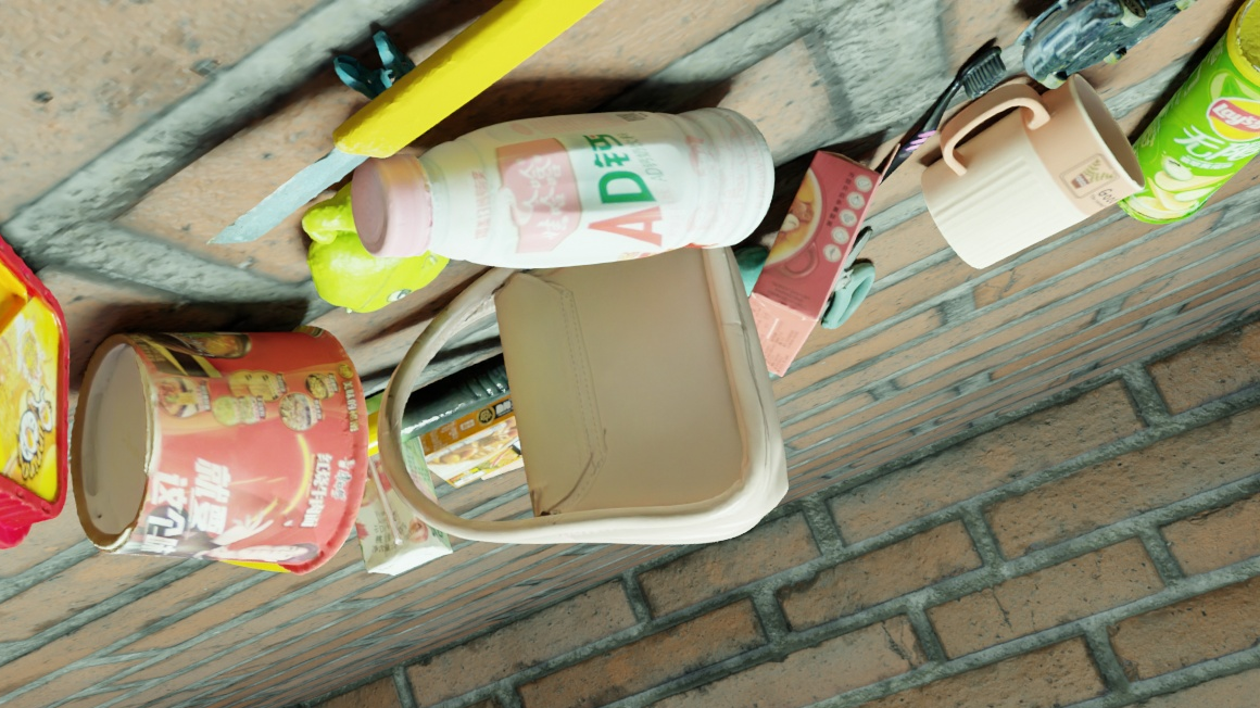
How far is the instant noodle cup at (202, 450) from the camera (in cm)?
52.0
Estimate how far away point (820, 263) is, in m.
0.607
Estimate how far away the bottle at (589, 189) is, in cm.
44.8
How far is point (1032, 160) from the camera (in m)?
0.590
